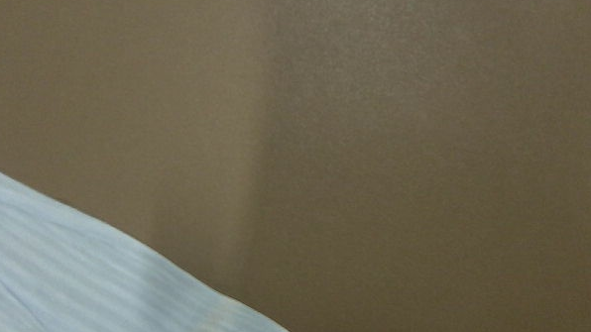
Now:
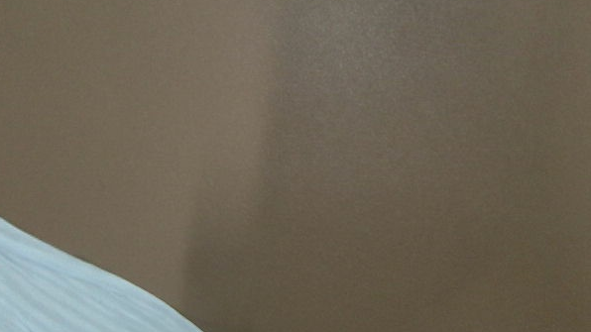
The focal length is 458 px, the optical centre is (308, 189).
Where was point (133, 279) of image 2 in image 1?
[122, 225]
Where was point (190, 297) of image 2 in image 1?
[189, 247]
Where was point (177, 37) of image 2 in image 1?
out of view
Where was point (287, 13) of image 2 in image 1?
out of view
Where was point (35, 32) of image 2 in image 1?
out of view
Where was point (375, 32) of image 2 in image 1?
out of view
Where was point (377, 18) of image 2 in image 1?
out of view
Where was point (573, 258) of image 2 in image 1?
out of view
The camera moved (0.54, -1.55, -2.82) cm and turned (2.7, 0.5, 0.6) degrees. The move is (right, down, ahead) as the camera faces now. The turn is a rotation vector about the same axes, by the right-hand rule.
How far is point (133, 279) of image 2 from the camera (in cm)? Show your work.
Match in image 1: (122, 225)
Lens distortion: small
With the camera's turn undone = (122, 225) rotated by (-2.7, -0.5, -0.6) degrees = (117, 249)
Shift in y = 249 - 279 = -30 px
Pixels from centre = 249 - 189 = 60 px
Depth = (focal length * move down - pixels from centre * move ahead) / shift = (458 * (-1.55) - 60 * (-2.82)) / (-30) = (-709.9 - (-169.2)) / (-30) = -540.7 / (-30) = 18.0 cm
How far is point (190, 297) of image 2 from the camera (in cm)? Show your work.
Match in image 1: (189, 247)
Lens distortion: small
With the camera's turn undone = (189, 247) rotated by (-2.7, -0.5, -0.6) degrees = (185, 271)
Shift in y = 271 - 297 = -26 px
Pixels from centre = 271 - 189 = 82 px
Depth = (focal length * move down - pixels from centre * move ahead) / shift = (458 * (-1.55) - 82 * (-2.82)) / (-26) = (-709.9 - (-231.24)) / (-26) = -478.66 / (-26) = 18.4 cm
